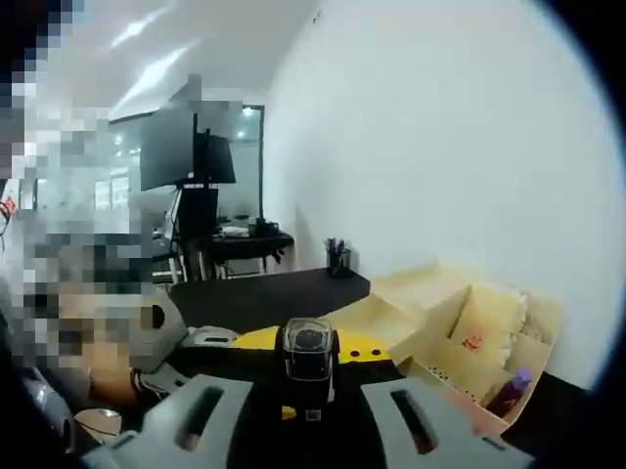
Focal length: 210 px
> how far away is point x=204, y=227 from the camera in this shot
43.8 in
> What is the direct line distance between point x=266, y=211 and point x=264, y=102?
59.5 in
> depth from camera for point x=376, y=344
3.3 in
> From the camera, how far is point x=441, y=297?
10.4 in
> Is point x=325, y=276 further away from the camera than point x=264, y=102? Write 1 for yes and 0 for no.
0
> State how much farther from the camera point x=266, y=211 is than point x=466, y=170.
82.6 in
> How far from point x=441, y=297 is point x=204, y=227?
46.9 in
> Distance between point x=325, y=276 and point x=466, y=170 please
23.3 in
